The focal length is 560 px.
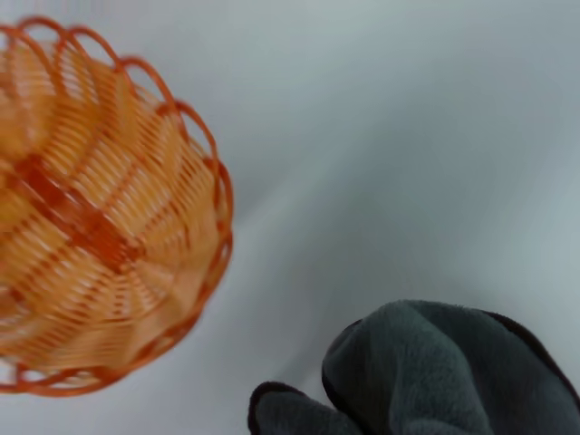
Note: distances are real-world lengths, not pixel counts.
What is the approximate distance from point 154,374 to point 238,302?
70 mm

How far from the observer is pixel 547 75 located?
36.2 centimetres

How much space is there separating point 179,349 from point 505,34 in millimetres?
291

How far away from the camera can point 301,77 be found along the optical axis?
14.62 inches

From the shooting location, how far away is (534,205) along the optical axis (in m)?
0.35

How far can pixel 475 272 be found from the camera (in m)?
0.35

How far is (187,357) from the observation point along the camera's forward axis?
14.25 inches

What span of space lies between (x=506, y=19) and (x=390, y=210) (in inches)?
5.68

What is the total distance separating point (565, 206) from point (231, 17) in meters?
0.25

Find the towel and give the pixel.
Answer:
(435, 372)

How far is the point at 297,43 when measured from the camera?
37.3 centimetres

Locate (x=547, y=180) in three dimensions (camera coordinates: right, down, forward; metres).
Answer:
(0.171, -0.020, 0.356)

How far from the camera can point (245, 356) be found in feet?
1.18

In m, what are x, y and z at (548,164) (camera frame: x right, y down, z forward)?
(0.172, -0.030, 0.357)

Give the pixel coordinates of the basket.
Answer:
[101,208]

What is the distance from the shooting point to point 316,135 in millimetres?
368
